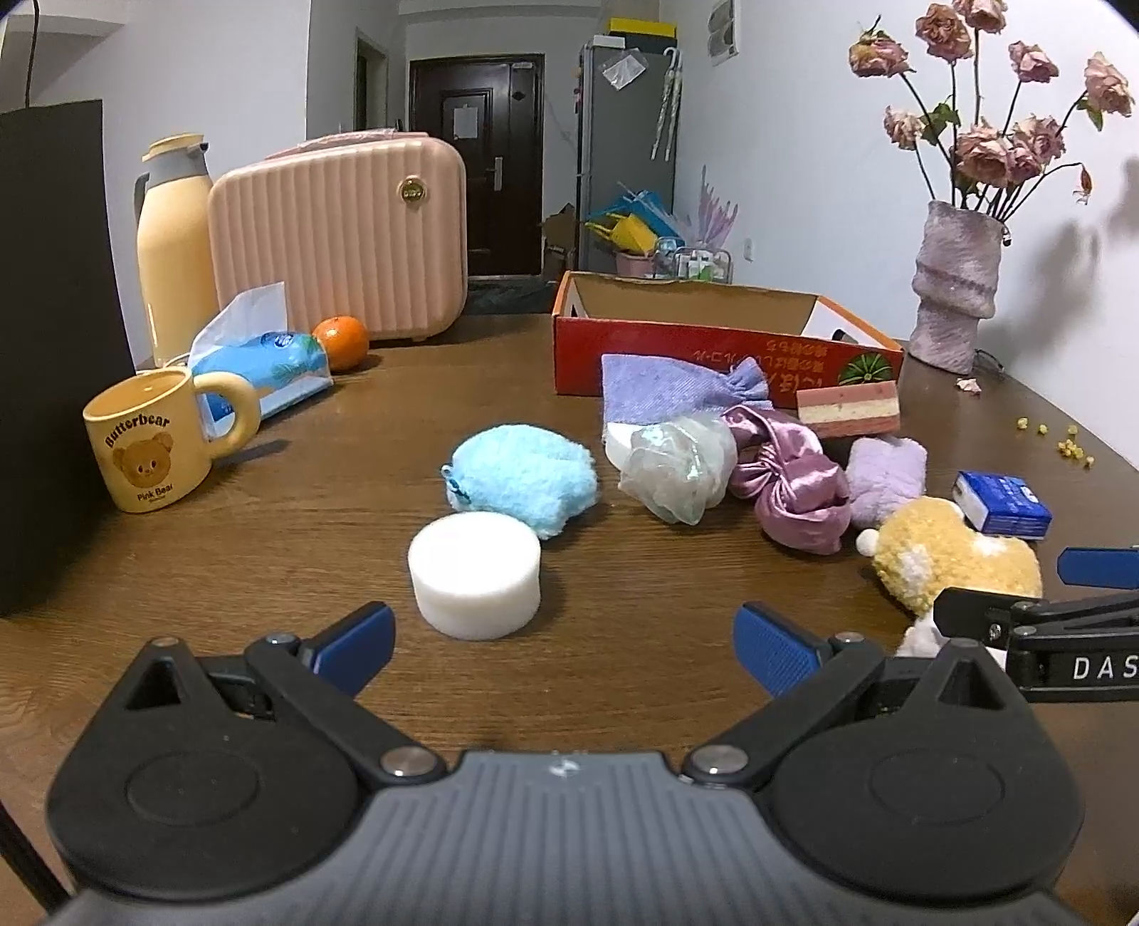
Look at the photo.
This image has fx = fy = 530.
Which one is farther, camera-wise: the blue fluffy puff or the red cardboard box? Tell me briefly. Farther: the red cardboard box
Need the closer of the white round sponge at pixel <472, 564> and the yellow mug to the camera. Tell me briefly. Pretty sure it's the white round sponge.
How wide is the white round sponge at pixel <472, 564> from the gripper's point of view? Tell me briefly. 5.6 centimetres or so.
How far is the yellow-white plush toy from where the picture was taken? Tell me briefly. I'd say 21.7 centimetres.
